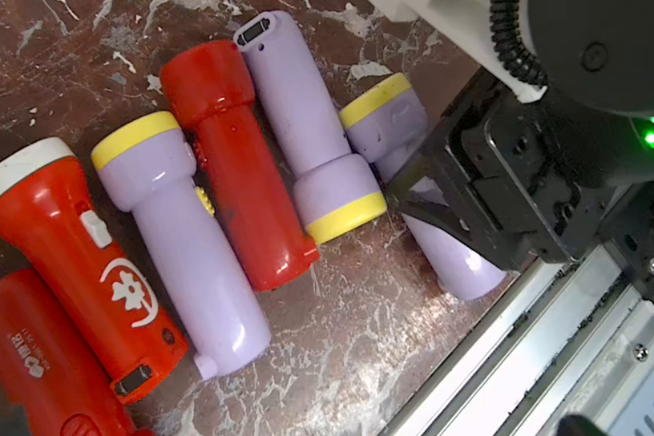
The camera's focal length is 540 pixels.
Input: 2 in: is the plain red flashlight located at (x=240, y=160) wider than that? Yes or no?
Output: No
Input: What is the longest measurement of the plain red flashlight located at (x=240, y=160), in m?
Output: 0.120 m
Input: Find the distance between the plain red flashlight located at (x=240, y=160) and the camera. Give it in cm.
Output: 27.3 cm
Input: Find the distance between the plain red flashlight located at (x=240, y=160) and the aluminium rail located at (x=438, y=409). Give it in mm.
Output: 173 mm
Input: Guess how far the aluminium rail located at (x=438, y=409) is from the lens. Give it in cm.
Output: 30.2 cm
